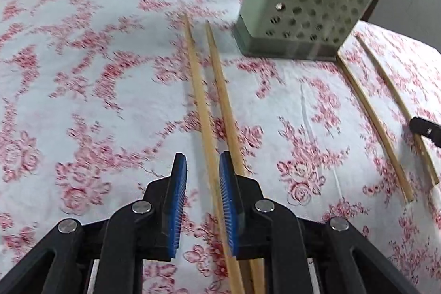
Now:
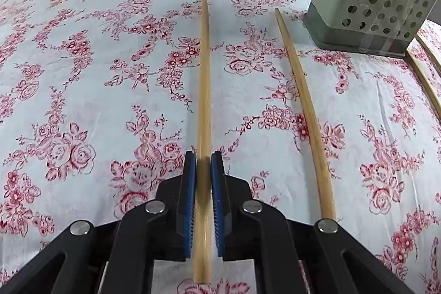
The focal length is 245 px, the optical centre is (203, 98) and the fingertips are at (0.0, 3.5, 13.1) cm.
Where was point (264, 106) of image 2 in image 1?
[185, 112]
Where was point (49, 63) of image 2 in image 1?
[2, 76]
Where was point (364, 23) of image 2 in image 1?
[288, 31]
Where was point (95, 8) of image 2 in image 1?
[42, 22]
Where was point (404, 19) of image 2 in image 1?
[331, 26]
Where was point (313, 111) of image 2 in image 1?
[230, 114]
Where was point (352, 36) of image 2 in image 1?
[277, 44]
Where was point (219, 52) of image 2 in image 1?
[149, 64]
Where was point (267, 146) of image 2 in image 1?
[186, 146]
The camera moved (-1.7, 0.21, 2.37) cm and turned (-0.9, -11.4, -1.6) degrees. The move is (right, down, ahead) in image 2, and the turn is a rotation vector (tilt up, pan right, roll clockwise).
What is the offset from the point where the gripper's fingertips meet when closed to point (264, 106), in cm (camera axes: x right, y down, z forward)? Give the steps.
Same point in image 1: (185, 112)
Lens distortion: small
Corrected for the turn = (185, 112) rotated by (0.9, 11.4, 1.6) degrees = (234, 108)
Shift in x = 234 - 264 = -30 px
Pixels from centre = 234 - 203 = 31 px
Depth = (focal length × move right - pixels from centre × move ahead) / shift = (245 × (-1.7) - 31 × 2.37) / (-30) = (-416.5 - 73.47) / (-30) = -489.97 / (-30) = 16.3 cm
Right of the camera = (x - centre x) × depth / focal length = (264 - 203) × 16.3 / 245 = 4.1 cm
Down from the camera = (y - centre y) × depth / focal length = (106 - 98) × 16.3 / 245 = 0.5 cm
From the fingertips = (right, down, depth) - fingertips = (4.1, 0.5, 16.3) - (0.0, 3.5, 13.1) = (4.1, -3.0, 3.2) cm
If I closed now, would that point be between the fingertips? no
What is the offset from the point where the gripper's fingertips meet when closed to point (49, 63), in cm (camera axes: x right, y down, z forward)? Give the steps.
Same point in image 1: (2, 76)
Lens distortion: too large to triangulate
Estimated depth ≈ 17.8 cm
Right of the camera ≈ -13.1 cm
Down from the camera ≈ -3.1 cm
From the fingertips = (right, down, depth) - fingertips = (-13.1, -3.1, 17.8) - (0.0, 3.5, 13.1) = (-13.1, -6.6, 4.7) cm
If I closed now, would that point be between the fingertips? no
